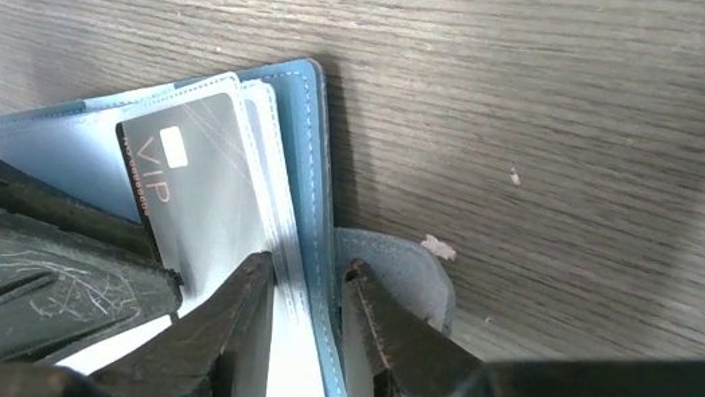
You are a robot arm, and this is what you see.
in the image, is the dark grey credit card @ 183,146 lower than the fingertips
no
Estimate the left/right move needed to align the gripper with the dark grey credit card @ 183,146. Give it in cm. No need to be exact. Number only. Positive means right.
-3
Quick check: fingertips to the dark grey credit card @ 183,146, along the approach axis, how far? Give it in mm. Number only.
30
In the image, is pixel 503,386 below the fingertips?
yes
